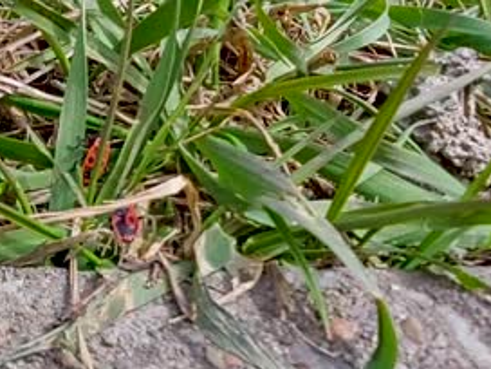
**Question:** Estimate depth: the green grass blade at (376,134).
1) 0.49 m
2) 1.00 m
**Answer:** 1) 0.49 m

